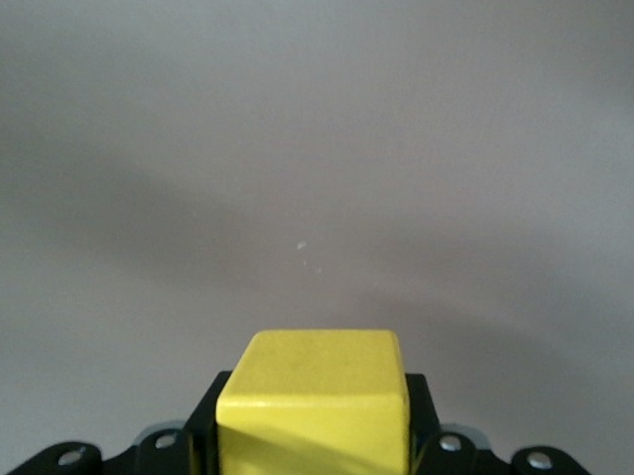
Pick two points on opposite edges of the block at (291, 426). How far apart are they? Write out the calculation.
Physical size ≈ 4.7 cm
Edges: (219, 426), (408, 426)
Size in pixels = 408 - 219 = 189 px
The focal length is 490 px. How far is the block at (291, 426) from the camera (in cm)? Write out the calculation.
Distance = focal length * physical size / size in pixels = 490 * 4.7 / 189 = 12.2 cm
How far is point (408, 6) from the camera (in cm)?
28.3
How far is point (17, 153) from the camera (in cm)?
31.7
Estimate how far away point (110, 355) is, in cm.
34.8
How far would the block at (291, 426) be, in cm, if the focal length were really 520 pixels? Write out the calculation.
Distance = focal length * physical size / size in pixels = 520 * 4.7 / 189 = 12.9 cm
